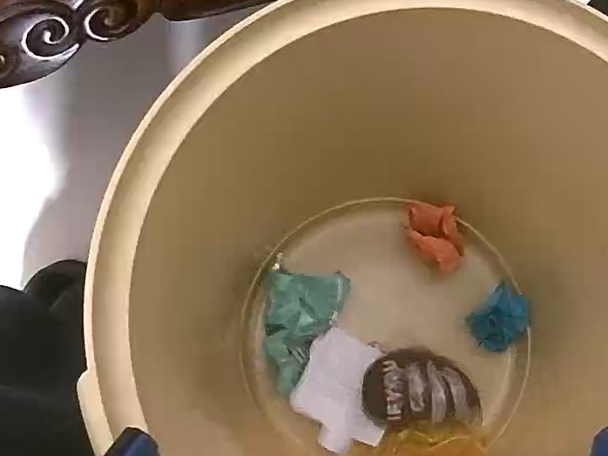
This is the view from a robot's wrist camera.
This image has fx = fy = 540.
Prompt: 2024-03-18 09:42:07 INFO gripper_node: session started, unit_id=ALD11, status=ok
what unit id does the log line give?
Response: the unit id in the log is ALD11.

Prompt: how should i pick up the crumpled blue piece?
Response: pinch it gently from above, since it looks light and easy to squash.

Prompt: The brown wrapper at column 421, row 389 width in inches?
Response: 2.3

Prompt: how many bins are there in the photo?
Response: there's just one bin.

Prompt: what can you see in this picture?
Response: a beige bin, crumpled scraps, dark carved furniture

